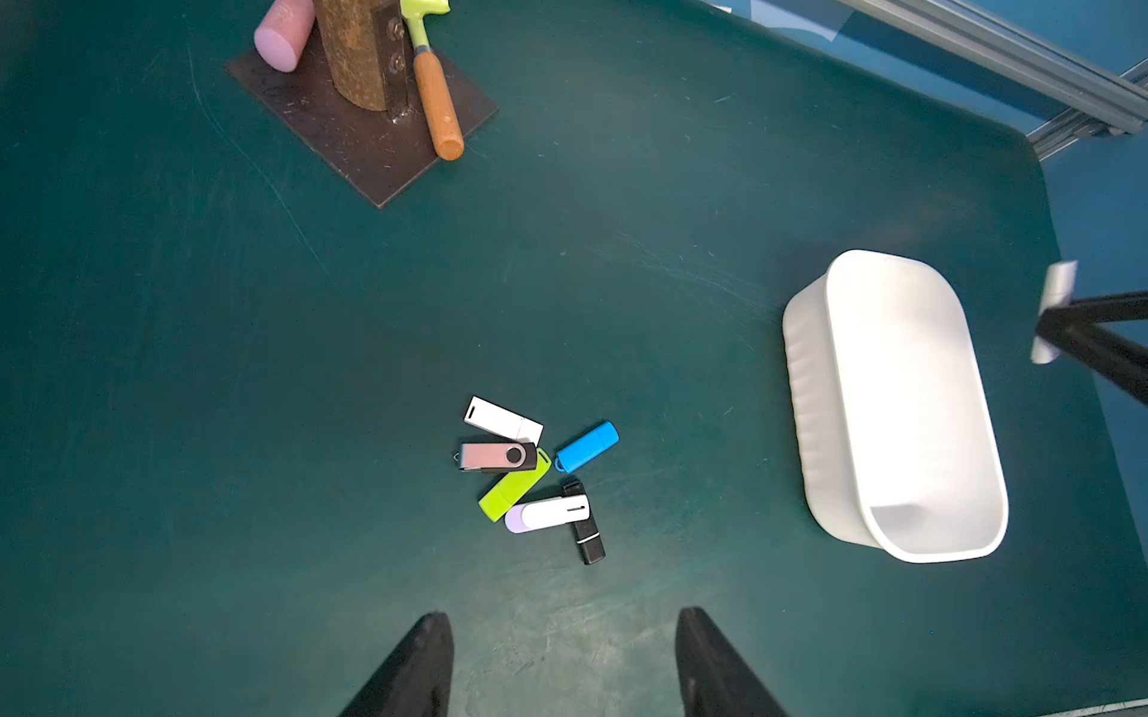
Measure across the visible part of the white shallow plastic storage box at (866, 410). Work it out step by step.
Actual size ≈ 17.5 cm
Endpoints: (796, 420), (983, 394)
Size in pixels = √((983 − 796)² + (420 − 394)²) = 189 px
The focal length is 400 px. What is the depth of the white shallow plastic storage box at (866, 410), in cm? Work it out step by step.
Distance = focal length × actual size / size in pixels = 400 × 17.5 / 189 = 37.0 cm
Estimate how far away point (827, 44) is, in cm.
48.6
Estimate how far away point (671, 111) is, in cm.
40.3
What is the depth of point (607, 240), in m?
0.35
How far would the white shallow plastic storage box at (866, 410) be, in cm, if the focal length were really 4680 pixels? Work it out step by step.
Distance = focal length × actual size / size in pixels = 4680 × 17.5 / 189 = 433.3 cm
